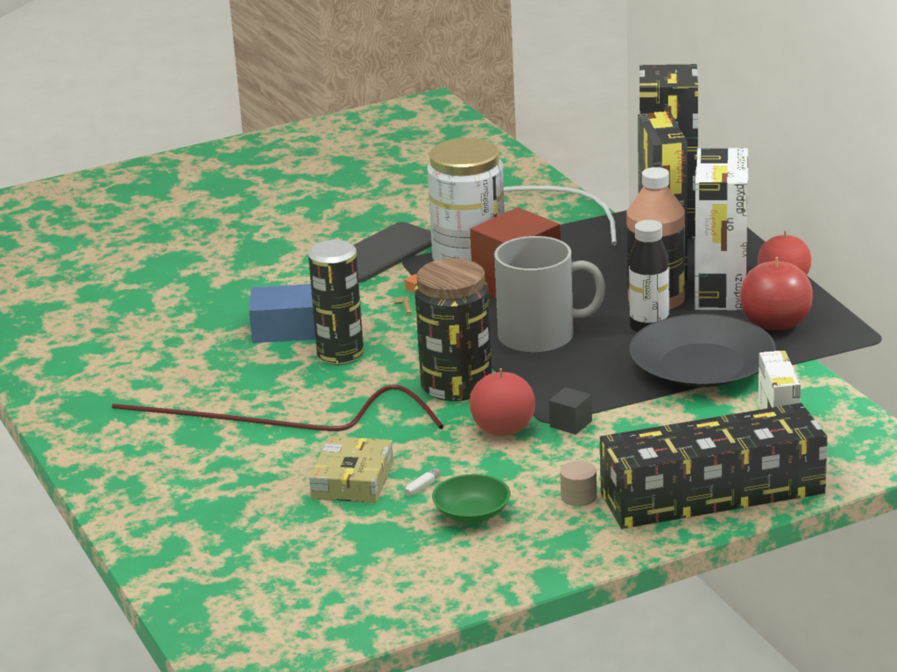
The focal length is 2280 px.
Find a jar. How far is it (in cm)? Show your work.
Location: (452, 327)
Opposite edges: (449, 258), (458, 399)
Apparent size = sqrt((458 - 449)**2 + (399 - 258)**2) = 141 px
Actual size ~ 15.3 cm
Depth = focal length * actual size / apparent size = 2280 * 15.3 / 141 = 247.4 cm
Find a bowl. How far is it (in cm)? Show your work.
Location: (471, 497)
Opposite edges: (432, 498), (509, 498)
Apparent size = 509 - 432 = 77 px
Actual size ~ 7.6 cm
Depth = focal length * actual size / apparent size = 2280 * 7.6 / 77 = 225.0 cm
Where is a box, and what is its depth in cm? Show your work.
Location: (712, 465)
Opposite edges: (600, 484), (826, 446)
Apparent size = sqrt((826 - 600)**2 + (484 - 446)**2) = 229 px
Actual size ~ 22.4 cm
Depth = focal length * actual size / apparent size = 2280 * 22.4 / 229 = 223.0 cm
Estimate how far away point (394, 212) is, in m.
2.896
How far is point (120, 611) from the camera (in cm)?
360.3
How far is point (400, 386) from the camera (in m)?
2.486
